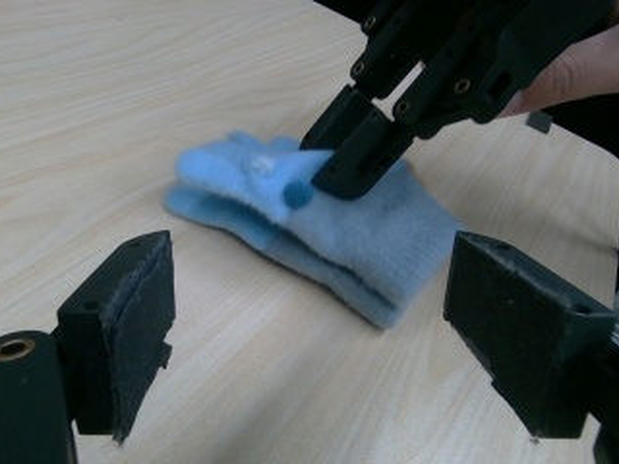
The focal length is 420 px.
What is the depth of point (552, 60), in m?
0.135
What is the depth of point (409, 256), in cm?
17.7
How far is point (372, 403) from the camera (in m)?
0.158
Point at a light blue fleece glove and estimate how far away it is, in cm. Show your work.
Position in the image: (366, 246)
Opposite edges: (207, 143), (436, 269)
Span in the image = √((436 - 207)² + (269 - 143)²) = 261 px
True span ≈ 11.5 cm
Distance = focal length × true span / span in the image = 420 × 11.5 / 261 = 18.5 cm
